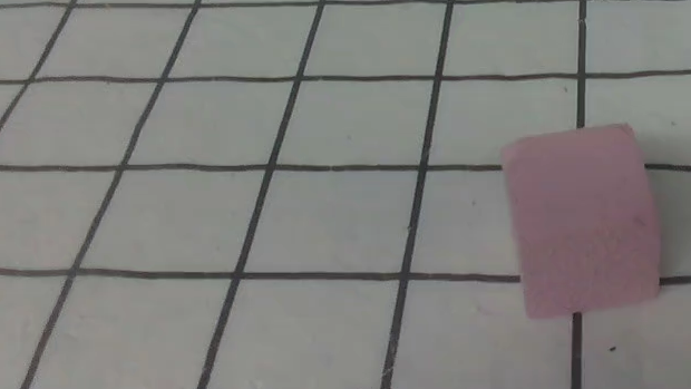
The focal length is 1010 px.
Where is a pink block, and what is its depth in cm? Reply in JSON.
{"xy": [575, 175], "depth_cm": 25.4}
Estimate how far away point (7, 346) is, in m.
0.28
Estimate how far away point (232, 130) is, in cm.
33.1
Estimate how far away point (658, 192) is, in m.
0.30
